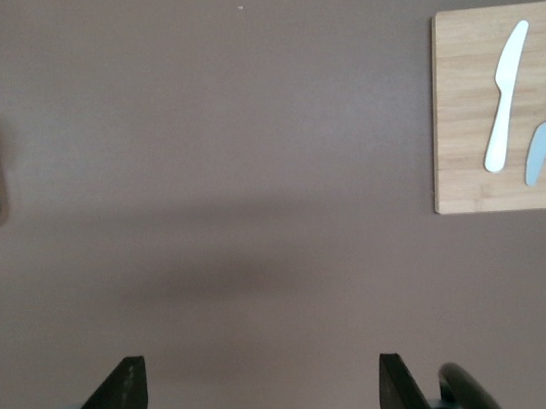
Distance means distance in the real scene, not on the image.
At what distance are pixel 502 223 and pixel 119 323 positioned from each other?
53.3 cm

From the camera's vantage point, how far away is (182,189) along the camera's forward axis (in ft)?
1.72

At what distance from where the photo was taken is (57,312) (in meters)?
0.57

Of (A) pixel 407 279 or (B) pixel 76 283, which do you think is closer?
(A) pixel 407 279

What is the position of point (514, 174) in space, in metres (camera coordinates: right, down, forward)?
(0.295, -0.036, 0.468)

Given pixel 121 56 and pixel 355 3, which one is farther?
pixel 121 56

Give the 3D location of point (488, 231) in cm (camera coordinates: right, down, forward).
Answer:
(27.6, 3.4, 49.2)

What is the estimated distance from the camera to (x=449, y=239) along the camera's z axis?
1.634ft

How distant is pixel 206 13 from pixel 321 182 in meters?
0.25

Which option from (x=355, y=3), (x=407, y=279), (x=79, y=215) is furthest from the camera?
(x=79, y=215)

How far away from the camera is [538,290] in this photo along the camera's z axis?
495mm

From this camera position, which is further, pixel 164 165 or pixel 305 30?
pixel 164 165

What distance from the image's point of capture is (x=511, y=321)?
503mm

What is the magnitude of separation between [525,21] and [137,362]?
52.7 cm

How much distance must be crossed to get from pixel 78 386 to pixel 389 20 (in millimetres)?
656

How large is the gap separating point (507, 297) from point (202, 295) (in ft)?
1.33

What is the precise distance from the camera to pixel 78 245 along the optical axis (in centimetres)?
55.0

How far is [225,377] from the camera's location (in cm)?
55.4

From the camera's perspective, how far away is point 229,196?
52.0 cm

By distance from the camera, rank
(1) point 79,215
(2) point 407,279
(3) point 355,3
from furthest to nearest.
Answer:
(1) point 79,215, (2) point 407,279, (3) point 355,3

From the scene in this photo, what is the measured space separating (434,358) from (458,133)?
0.985 ft

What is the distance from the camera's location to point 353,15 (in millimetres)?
477

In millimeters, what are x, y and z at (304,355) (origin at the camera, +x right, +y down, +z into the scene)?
(44, 209, 538)
